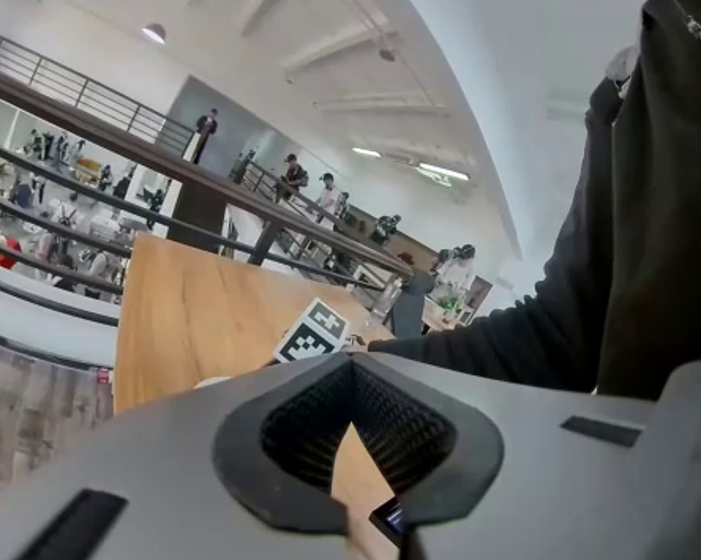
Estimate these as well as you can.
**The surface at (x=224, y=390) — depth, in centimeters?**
around 7.7 cm

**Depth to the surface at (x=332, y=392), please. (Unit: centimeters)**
around 9.8 cm

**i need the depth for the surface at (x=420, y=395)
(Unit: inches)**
around 3.0 in

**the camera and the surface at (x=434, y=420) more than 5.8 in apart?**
no

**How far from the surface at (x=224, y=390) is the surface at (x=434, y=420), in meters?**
around 0.070 m

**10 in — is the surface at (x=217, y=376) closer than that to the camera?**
no

